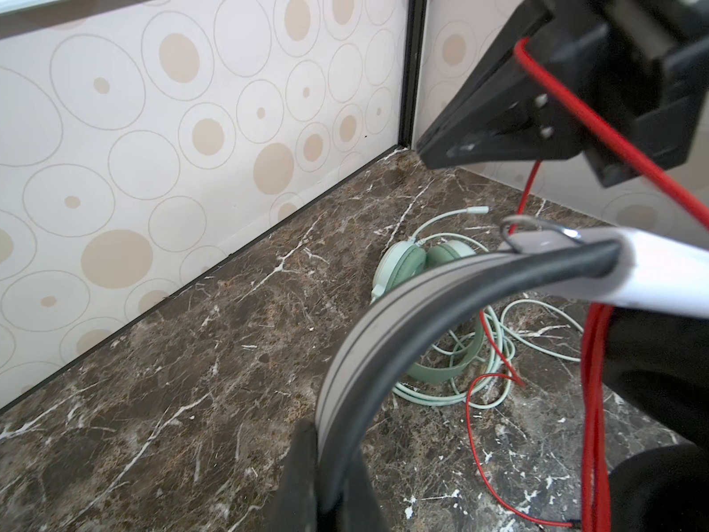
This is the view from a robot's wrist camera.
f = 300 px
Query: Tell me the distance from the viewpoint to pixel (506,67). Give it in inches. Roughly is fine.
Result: 6 in
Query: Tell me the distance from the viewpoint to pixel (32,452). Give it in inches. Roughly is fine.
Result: 14 in
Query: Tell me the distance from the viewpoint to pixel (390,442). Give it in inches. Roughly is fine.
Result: 15 in
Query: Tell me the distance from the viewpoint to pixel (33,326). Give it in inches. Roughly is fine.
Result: 16 in
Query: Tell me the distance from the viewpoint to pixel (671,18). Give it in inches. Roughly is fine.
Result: 4 in
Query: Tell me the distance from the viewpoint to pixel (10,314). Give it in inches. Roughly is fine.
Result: 15 in
